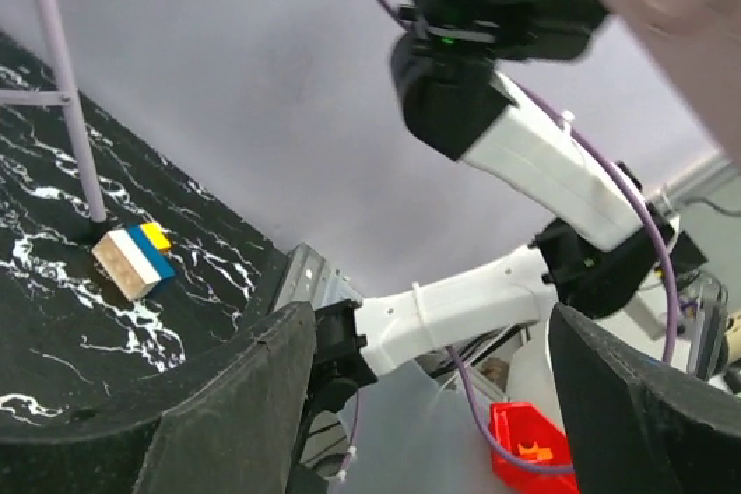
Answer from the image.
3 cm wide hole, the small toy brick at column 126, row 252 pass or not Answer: no
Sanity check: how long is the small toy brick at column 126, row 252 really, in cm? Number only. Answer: 7.0
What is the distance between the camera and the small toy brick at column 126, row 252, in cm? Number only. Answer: 52.7
